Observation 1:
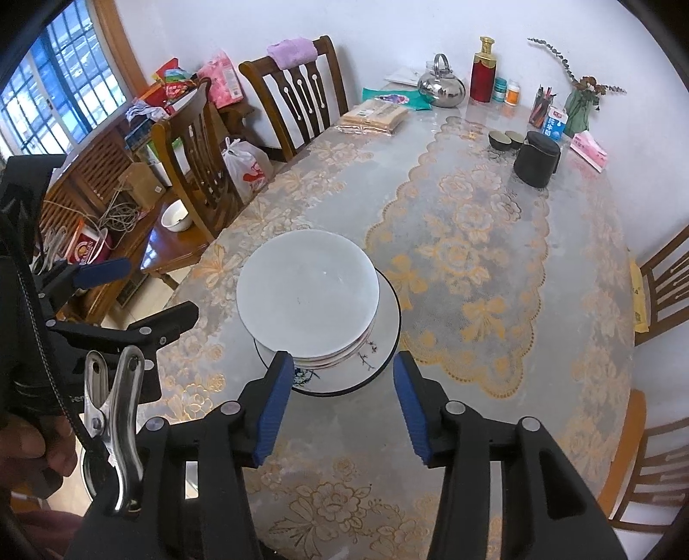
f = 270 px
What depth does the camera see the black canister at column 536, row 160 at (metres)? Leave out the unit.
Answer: 0.392
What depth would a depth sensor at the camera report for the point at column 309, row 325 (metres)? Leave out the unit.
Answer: 0.220
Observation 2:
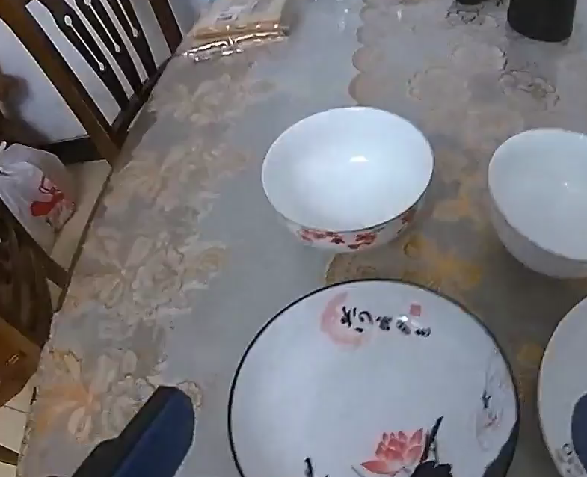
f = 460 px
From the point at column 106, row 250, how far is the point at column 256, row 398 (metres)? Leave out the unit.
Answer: 0.225
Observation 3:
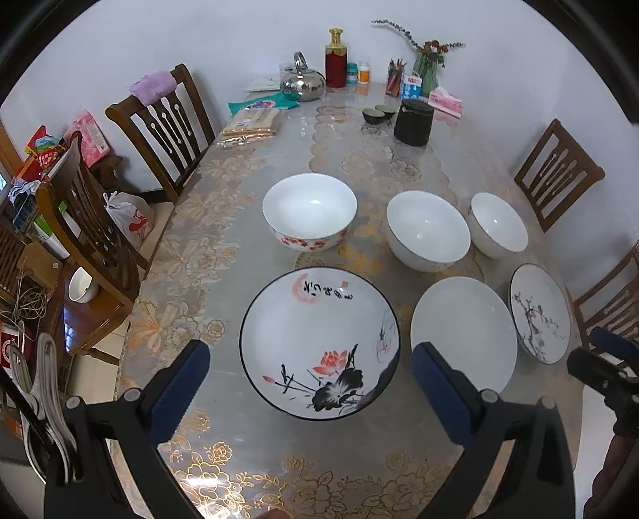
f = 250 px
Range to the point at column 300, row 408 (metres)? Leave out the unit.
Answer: 0.230
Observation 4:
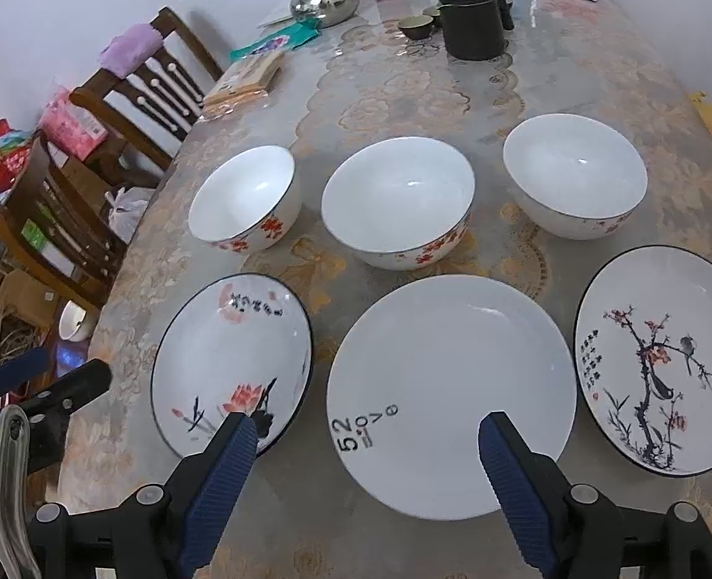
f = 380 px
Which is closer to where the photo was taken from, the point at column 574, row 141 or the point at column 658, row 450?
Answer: point at column 658, row 450
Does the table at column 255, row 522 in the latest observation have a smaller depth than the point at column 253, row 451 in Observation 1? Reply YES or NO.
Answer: NO
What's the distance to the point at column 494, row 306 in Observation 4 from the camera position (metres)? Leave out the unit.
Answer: 0.275
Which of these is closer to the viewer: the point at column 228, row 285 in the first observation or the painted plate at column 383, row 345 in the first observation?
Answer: painted plate at column 383, row 345 in the first observation
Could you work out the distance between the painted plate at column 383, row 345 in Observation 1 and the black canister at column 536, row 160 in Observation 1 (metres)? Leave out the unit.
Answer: 0.489
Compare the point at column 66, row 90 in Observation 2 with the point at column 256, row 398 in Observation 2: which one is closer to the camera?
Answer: point at column 256, row 398 in Observation 2
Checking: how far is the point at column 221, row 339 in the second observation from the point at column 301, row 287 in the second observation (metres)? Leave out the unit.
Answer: 0.074
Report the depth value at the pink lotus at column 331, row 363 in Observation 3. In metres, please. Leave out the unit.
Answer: 0.267
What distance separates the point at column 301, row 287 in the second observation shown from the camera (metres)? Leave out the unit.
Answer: 0.354
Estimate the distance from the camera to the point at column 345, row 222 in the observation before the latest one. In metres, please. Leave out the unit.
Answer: 0.315
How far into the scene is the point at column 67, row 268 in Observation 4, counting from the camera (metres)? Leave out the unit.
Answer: 0.779
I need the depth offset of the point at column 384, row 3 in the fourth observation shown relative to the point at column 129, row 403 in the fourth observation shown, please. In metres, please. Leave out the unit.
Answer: 0.310
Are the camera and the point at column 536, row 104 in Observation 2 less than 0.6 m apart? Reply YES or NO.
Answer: YES
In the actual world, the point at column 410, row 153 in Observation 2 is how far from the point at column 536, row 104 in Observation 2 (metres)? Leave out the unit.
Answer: 0.205
